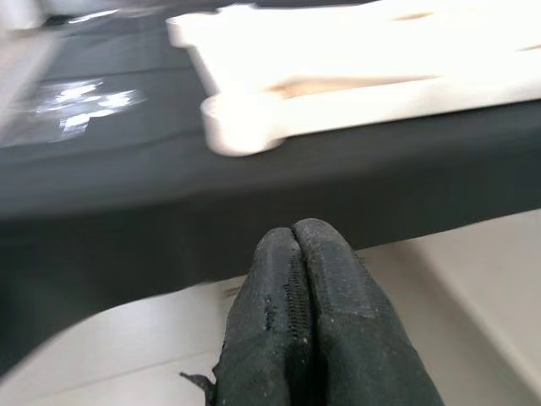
Question: Camera-to-round corner socket at (232, 127) range? Tell me briefly.
Answer: It's 26.6 cm away.

Question: Camera-to-point (9, 136) range? Tell me briefly.
Answer: It's 30.1 cm away.

Question: Camera-to-point (307, 177) range? Tell me briefly.
Answer: It's 25.2 cm away.

Question: Camera-to-point (286, 172) range? Tell me briefly.
Answer: It's 25.3 cm away.

Question: Camera-to-point (418, 167) range? Tell me briefly.
Answer: It's 26.9 cm away.

Question: Camera-to-point (357, 139) range? Tell me briefly.
Answer: It's 27.9 cm away.

Question: Between point (479, 265) and point (432, 134), which is further from where the shot was taken? Tell me briefly.
Answer: Point (479, 265) is deeper.

